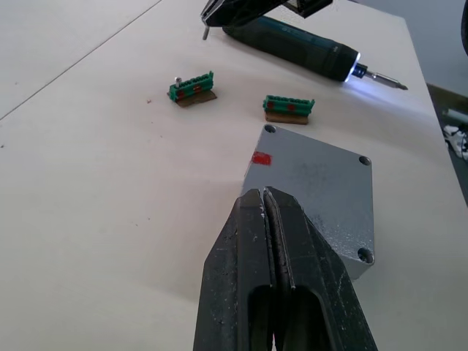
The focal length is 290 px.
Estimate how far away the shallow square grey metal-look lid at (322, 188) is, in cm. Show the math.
Real size ≈ 7.7 cm
Edge pixels: (259, 140), (373, 228)
Size in pixels = sqrt((373 - 259)^2 + (228 - 140)^2) = 144 px
Depth = focal length * real size / size in pixels = 290 * 7.7 / 144 = 15.5 cm
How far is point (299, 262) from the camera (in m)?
0.060
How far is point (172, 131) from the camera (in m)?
0.227
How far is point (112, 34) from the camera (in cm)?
29.9
